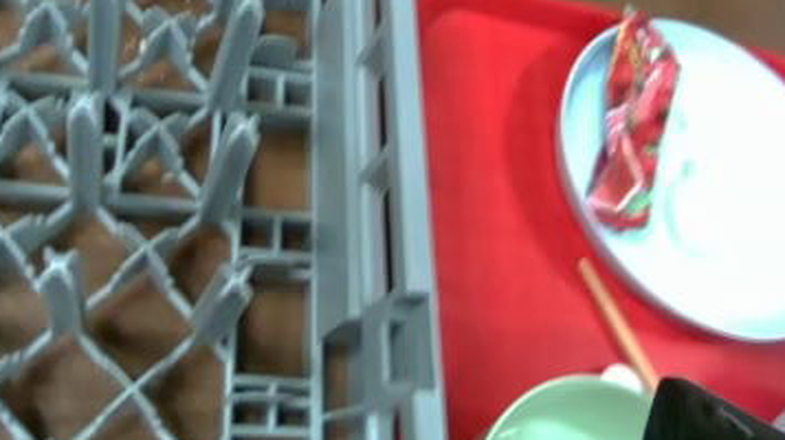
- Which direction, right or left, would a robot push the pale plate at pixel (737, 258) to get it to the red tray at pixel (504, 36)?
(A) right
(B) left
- (B) left
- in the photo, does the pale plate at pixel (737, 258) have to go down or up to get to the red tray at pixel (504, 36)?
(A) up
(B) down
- (A) up
